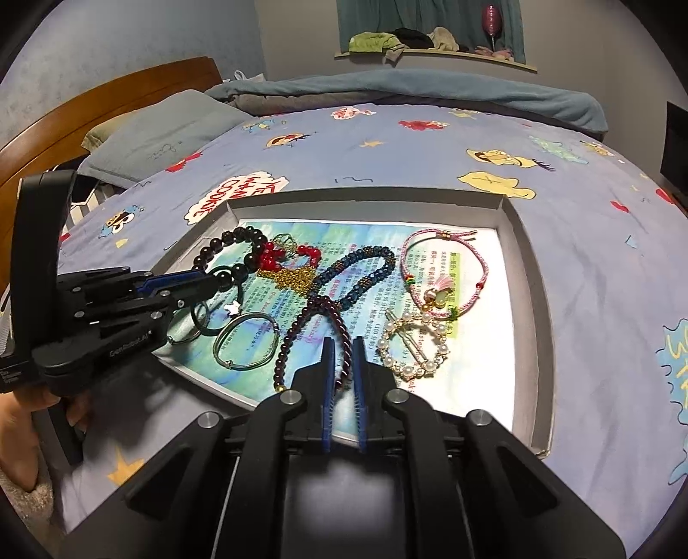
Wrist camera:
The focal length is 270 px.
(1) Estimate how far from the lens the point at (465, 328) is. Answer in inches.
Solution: ~5.6 in
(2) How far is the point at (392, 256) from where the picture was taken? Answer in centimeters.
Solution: ~19.7 cm
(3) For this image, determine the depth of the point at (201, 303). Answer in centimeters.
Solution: ~20.4 cm
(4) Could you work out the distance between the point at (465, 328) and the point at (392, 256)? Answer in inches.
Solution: ~3.1 in
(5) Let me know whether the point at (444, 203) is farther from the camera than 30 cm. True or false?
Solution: false
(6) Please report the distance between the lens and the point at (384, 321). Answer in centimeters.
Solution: ~16.0 cm
